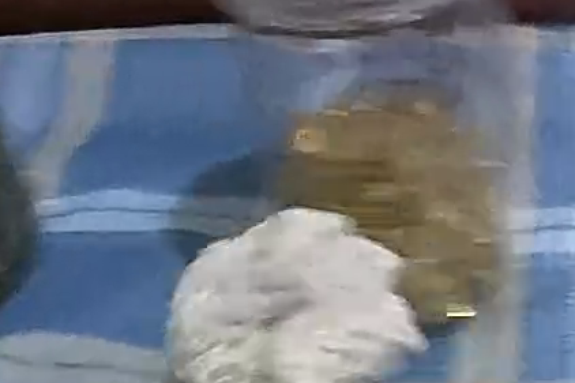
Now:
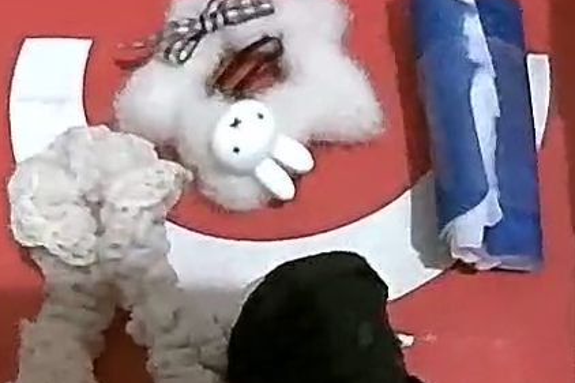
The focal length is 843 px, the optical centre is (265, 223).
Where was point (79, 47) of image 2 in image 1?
out of view
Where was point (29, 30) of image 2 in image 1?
out of view
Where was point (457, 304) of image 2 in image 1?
out of view
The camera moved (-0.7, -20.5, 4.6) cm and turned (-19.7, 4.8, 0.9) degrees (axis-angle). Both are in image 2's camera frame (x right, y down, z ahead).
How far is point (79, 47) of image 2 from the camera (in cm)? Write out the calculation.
Same point in image 1: out of view, so can't triangulate
Depth: about 21.8 cm
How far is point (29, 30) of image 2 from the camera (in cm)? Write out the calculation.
Same point in image 1: out of view, so can't triangulate
Depth: about 22.4 cm
